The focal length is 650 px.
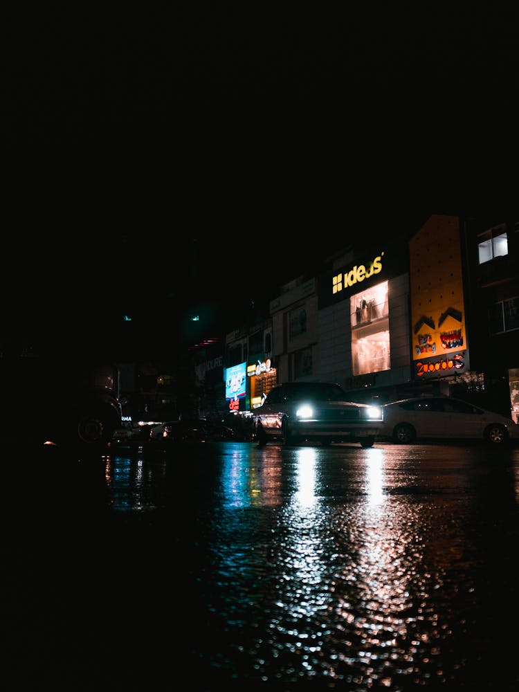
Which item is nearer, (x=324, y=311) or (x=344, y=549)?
(x=344, y=549)

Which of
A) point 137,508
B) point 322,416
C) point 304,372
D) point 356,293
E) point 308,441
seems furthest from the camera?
point 304,372

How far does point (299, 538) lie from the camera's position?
325cm

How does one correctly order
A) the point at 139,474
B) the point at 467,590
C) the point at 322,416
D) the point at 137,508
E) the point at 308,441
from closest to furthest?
the point at 467,590, the point at 137,508, the point at 139,474, the point at 322,416, the point at 308,441

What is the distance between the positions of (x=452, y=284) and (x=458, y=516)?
33179 mm

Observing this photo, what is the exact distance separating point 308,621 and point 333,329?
1966 inches

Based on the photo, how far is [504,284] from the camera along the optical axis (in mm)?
32250

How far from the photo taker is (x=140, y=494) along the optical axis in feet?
17.5

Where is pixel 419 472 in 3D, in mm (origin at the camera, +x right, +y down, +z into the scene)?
(1793, 1427, 7281)

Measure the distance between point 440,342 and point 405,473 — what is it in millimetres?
30034

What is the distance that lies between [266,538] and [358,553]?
585mm

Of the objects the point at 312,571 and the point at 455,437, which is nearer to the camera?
the point at 312,571

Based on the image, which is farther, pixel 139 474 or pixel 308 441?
pixel 308 441

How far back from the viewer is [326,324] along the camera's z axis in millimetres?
52938

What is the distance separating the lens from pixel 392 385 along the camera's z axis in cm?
4059

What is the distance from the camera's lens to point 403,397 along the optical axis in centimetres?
3956

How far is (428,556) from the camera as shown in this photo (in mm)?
2771

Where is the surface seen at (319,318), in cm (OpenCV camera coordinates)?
(502, -229, 5428)

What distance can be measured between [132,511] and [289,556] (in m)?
1.85

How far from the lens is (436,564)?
2.60m

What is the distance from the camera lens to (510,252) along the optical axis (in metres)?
31.6

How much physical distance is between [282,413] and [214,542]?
13094 millimetres

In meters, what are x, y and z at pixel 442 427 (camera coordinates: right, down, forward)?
(5.93, 2.64, 21.00)
